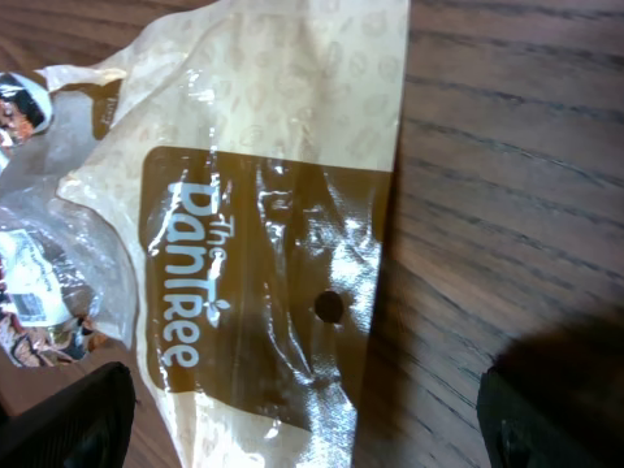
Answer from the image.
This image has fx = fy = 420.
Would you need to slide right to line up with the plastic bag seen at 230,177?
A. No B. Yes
A
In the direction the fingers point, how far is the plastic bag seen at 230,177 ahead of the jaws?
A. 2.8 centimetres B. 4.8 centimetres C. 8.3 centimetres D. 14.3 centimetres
A
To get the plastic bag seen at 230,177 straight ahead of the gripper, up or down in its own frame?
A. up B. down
A
